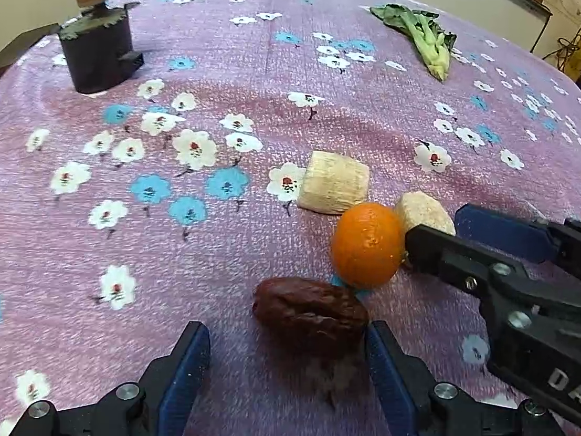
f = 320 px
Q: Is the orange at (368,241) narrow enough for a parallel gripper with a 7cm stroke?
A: yes
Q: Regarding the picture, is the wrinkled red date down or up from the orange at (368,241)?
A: down
